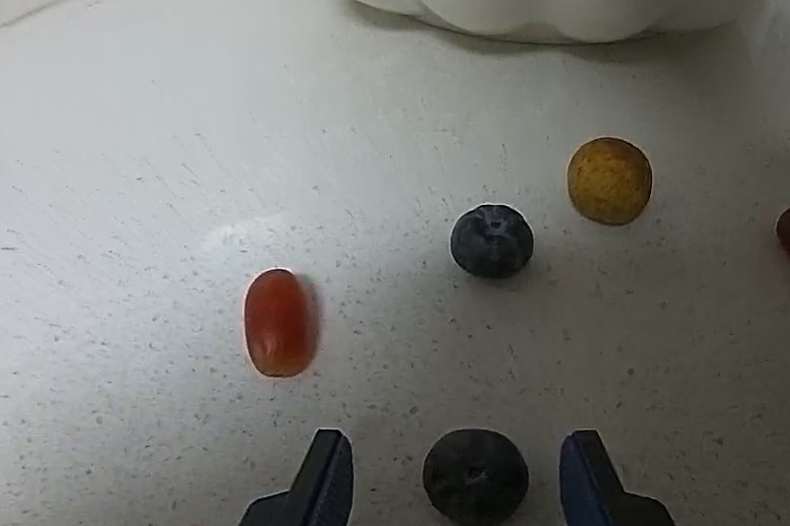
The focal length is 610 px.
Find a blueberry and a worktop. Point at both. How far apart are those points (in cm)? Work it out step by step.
Blueberry: at (475, 478), depth: about 12.3 cm
Worktop: at (68, 214), depth: about 19.4 cm
Gap in the image plane: about 16.4 cm
Depth gap = 19.4 - 12.3 = 7.1 cm
Distance = sqrt(gap in the image plane^2 + depth gap^2) = sqrt(16.4^2 + 7.1^2) = 17.9 cm
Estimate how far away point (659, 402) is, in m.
0.145
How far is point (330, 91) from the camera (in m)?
0.228
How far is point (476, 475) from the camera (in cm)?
12.3
